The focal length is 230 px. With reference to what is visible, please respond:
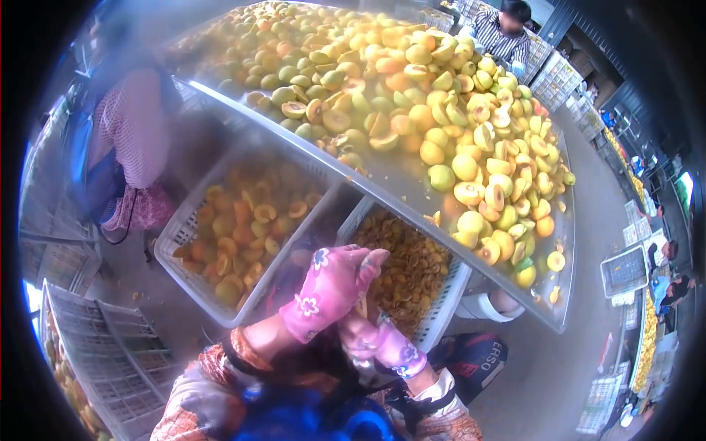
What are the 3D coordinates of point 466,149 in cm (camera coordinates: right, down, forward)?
(24.0, -18.0, 46.6)

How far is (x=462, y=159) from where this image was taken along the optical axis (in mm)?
463

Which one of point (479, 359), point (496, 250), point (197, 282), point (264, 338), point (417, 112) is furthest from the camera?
point (197, 282)

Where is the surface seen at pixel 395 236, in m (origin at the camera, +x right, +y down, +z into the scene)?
(0.105, 0.034, 0.734)

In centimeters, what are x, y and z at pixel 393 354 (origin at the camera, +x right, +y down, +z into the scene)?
(3.8, 16.5, 25.5)

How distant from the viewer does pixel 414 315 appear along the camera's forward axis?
24.52 inches

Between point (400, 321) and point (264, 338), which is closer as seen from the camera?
point (264, 338)

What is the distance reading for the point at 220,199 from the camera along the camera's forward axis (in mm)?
582

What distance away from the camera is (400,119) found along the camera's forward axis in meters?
0.456

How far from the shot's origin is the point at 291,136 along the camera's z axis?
416 mm

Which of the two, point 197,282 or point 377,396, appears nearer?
point 377,396

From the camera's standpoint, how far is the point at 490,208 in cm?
42.4

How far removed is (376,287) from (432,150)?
39.8 cm

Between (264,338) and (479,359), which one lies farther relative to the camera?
(479,359)

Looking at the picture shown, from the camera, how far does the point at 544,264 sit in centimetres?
49.1

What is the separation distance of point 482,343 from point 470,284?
232mm

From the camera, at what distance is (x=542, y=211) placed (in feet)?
1.571

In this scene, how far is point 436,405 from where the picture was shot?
0.250m

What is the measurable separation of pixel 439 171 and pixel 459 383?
0.434 m

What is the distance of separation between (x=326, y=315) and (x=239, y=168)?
59.9 centimetres

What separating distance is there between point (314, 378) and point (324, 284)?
9.22 inches

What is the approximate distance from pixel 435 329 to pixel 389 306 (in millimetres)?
159

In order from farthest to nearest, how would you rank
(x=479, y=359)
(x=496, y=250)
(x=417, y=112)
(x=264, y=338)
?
(x=417, y=112), (x=496, y=250), (x=479, y=359), (x=264, y=338)
